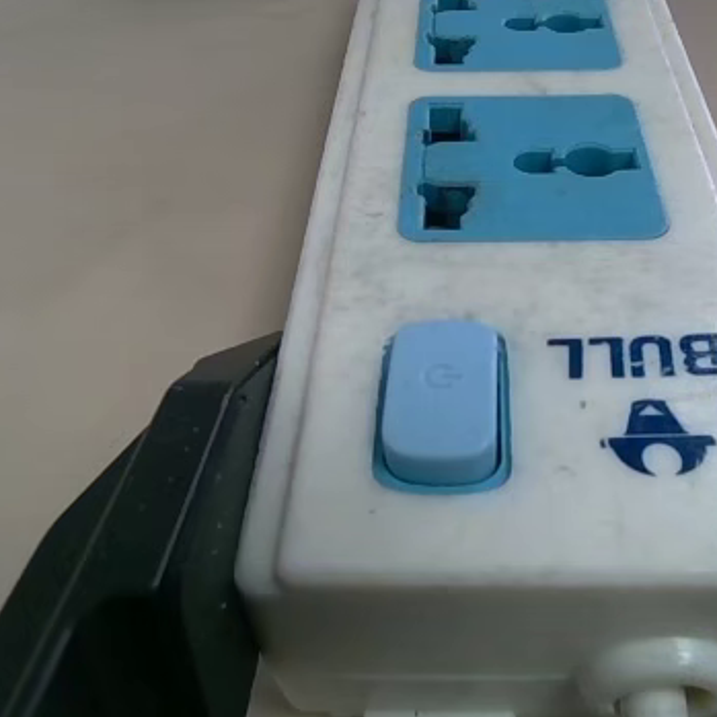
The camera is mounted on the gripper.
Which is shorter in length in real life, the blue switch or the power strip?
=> the blue switch
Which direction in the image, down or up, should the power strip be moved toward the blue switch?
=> up
